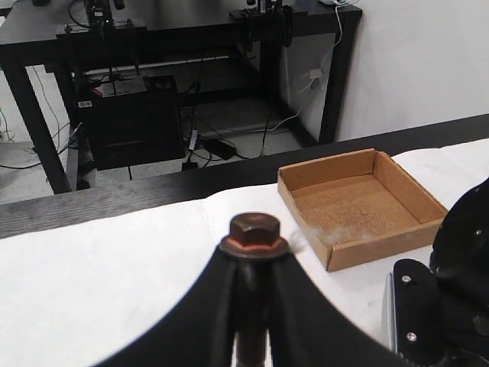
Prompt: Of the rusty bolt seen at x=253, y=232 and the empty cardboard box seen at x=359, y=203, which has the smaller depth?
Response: It's the rusty bolt.

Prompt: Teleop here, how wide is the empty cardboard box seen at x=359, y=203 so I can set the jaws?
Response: Probably around 171 mm.

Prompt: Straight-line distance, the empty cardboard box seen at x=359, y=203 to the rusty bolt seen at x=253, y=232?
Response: It comes to 435 mm.

